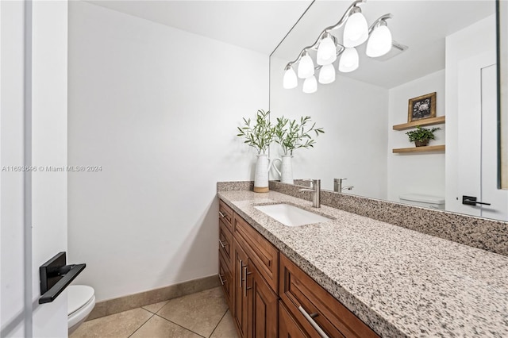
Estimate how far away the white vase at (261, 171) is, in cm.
180.2
